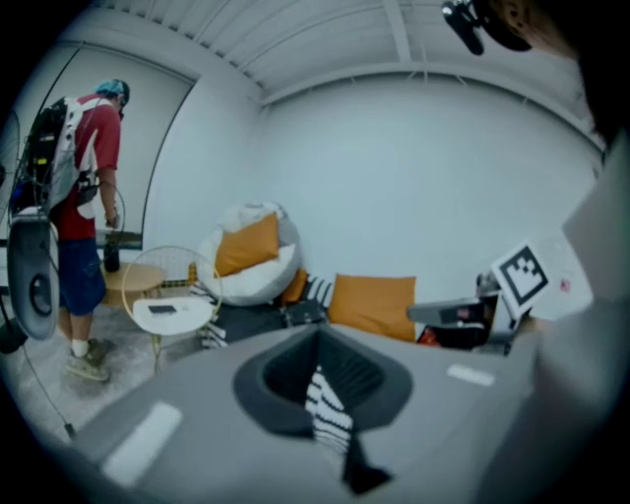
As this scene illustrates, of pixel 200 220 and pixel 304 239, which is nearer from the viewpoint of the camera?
pixel 304 239

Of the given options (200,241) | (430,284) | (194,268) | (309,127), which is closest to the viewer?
(430,284)

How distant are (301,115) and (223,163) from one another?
111.1 cm

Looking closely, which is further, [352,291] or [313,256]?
[313,256]

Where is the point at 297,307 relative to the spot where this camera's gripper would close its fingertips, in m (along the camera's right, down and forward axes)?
(-0.126, 0.300, 0.801)

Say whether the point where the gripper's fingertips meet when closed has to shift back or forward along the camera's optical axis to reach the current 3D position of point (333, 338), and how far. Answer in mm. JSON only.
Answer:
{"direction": "back", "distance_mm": 25}

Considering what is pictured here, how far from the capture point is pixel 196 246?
4.911 feet

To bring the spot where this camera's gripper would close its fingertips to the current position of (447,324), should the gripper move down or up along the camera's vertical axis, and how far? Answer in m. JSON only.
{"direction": "down", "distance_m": 0.038}

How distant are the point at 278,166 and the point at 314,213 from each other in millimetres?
779

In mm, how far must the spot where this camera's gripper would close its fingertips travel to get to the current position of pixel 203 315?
821

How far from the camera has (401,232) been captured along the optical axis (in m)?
0.896

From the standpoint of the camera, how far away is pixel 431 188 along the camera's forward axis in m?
0.803

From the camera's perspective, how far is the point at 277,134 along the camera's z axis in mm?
1551

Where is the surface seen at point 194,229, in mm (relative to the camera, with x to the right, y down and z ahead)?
(-1417, -263, 1438)

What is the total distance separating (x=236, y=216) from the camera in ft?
3.675

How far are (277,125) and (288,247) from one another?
1.798m

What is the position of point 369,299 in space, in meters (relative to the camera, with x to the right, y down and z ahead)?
(0.313, 0.278, 0.822)

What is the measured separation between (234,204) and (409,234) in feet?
6.539

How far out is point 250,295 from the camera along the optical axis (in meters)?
0.820

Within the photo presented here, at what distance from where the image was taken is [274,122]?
1.613 metres

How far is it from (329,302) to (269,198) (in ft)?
3.958

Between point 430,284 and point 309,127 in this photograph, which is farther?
point 309,127

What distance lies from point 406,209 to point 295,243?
0.773m

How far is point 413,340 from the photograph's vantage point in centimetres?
64.7

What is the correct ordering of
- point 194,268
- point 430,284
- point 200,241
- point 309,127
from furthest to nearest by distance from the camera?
point 200,241 > point 309,127 > point 194,268 > point 430,284

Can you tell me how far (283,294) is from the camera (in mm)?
1058

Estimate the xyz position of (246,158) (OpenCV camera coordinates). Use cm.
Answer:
(-95.5, -128.4, 173.4)
